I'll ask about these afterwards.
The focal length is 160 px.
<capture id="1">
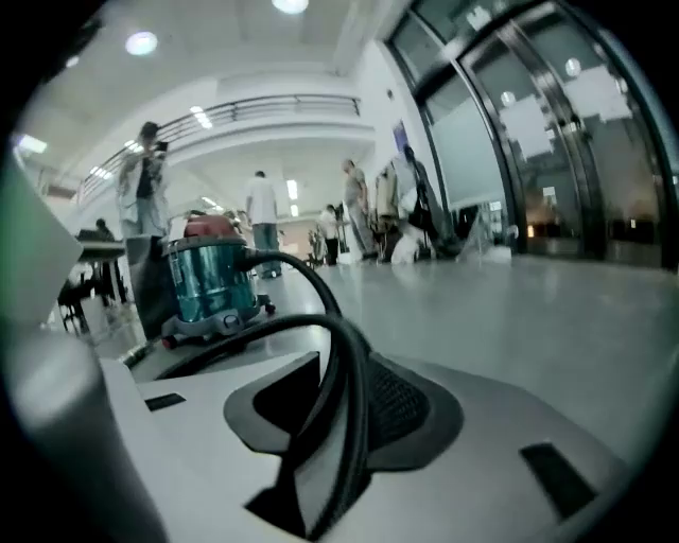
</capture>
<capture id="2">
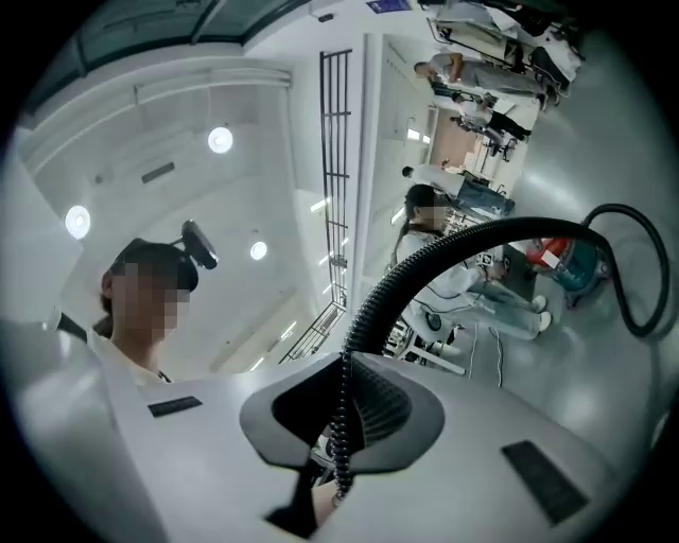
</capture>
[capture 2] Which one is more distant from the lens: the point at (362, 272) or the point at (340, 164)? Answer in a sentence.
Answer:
Of the point at (362, 272) and the point at (340, 164), the more distant from the viewpoint is the point at (362, 272).
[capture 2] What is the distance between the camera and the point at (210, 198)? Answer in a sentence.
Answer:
Seen from the camera, the point at (210, 198) lies at a depth of 3.23 metres.
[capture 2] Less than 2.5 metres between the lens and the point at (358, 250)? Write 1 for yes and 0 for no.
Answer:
0
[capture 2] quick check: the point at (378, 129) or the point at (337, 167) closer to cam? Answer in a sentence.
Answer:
Comparing the point at (378, 129) and the point at (337, 167), the smaller distance from the camera belongs to the point at (378, 129).
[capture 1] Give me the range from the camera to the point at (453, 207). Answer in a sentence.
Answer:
The scene depth at the point at (453, 207) is 1.99 metres.
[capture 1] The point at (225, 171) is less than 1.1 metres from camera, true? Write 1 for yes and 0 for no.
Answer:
0
